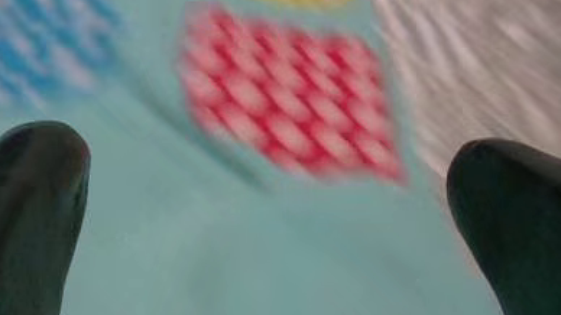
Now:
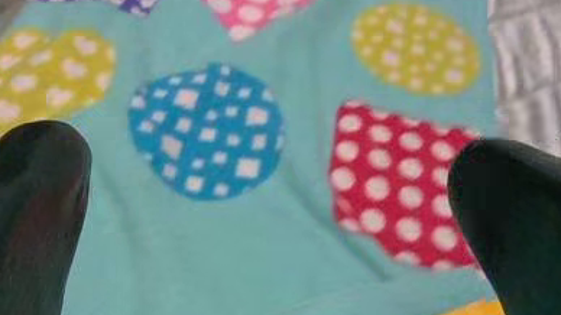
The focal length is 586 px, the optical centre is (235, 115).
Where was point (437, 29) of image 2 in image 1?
out of view
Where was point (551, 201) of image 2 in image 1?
on the gripper
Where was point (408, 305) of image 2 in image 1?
[301, 217]
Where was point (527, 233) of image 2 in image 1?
on the gripper
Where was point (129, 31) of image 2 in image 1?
out of view
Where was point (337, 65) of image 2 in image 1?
out of view
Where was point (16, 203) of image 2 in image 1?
on the gripper
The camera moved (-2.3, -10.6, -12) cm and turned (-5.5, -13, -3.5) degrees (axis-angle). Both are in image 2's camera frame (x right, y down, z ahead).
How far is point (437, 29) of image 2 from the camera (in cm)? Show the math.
Same point in image 1: out of view, so can't triangulate
Estimated depth ≈ 63.8 cm
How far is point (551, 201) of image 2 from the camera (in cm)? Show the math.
Same point in image 1: it moves with the camera, so can't triangulate
Estimated depth ≈ 7.6 cm
